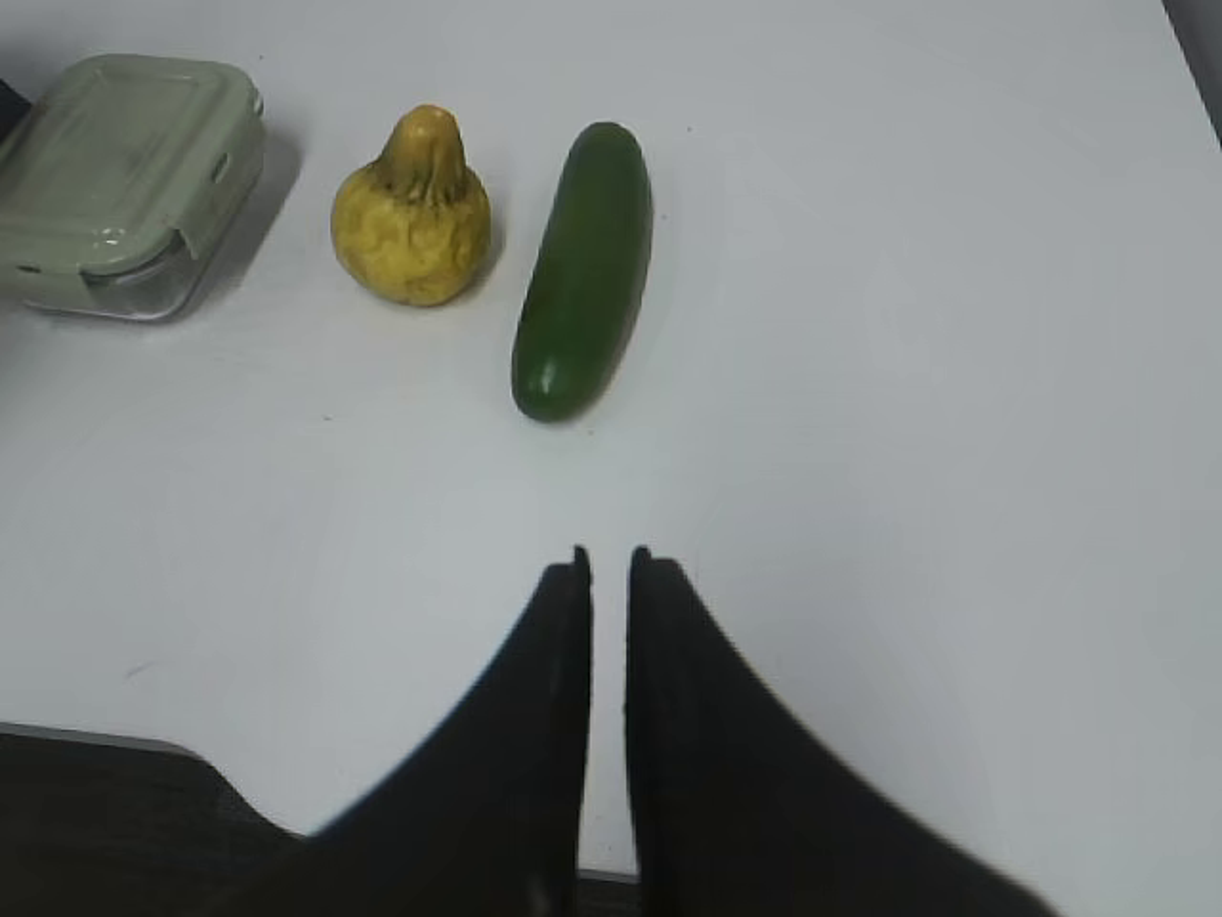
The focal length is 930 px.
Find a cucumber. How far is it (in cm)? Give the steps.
Location: (583, 295)
Endpoints: (538, 261), (642, 291)
Size in the image = √((642 - 538)² + (291 - 261)²) = 108 px
Real size ≈ 5.1 cm
Depth = focal length · real size / size in the image = 930 · 5.1 / 108 = 43.9 cm
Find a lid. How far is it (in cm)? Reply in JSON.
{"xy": [107, 163], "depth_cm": 41.8}
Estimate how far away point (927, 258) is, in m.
0.460
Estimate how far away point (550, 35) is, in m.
0.572
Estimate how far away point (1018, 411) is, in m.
0.407
